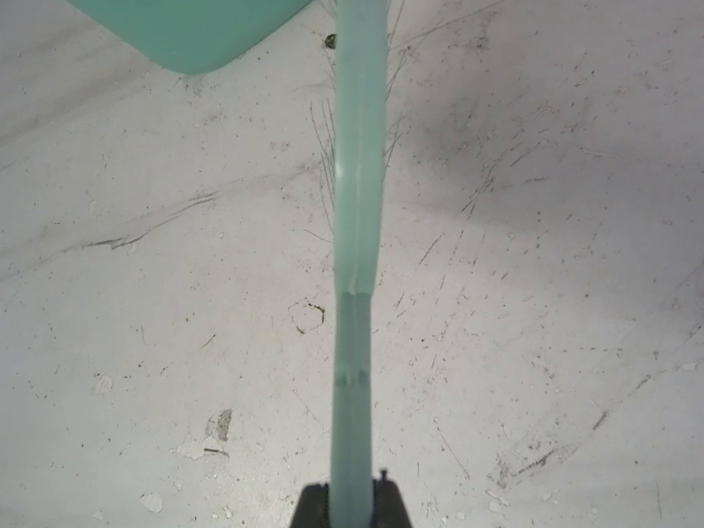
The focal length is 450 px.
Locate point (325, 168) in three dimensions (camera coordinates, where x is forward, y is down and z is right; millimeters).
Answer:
(291, -59, -18)

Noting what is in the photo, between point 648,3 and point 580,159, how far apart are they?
0.089 metres

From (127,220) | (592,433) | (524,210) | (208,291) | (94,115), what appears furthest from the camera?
(94,115)

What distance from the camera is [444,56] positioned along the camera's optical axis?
0.276m

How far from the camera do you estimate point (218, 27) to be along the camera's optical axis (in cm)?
28.5

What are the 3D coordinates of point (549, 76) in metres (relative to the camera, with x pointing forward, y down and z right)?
(0.255, -0.101, 0.113)

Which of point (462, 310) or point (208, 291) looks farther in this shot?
point (208, 291)

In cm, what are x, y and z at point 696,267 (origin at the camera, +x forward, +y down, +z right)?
(22.2, 0.1, 16.8)

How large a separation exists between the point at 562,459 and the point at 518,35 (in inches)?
8.72

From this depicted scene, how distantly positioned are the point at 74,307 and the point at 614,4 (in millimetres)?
407

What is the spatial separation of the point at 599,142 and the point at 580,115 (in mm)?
18

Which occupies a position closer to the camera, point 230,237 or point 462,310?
point 462,310

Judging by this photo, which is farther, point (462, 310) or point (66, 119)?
point (66, 119)

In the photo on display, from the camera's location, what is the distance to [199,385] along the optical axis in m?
0.297

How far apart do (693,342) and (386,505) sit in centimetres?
20.6

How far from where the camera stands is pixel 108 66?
1.198 ft

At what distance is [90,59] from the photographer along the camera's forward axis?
1.223 ft

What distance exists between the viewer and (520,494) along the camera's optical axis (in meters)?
0.232

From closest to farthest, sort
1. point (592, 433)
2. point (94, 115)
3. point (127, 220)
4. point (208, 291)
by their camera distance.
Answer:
1. point (592, 433)
2. point (208, 291)
3. point (127, 220)
4. point (94, 115)

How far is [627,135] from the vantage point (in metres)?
0.239

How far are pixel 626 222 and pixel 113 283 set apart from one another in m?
0.336

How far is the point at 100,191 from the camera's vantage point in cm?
34.8

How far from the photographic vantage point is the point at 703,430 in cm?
21.3
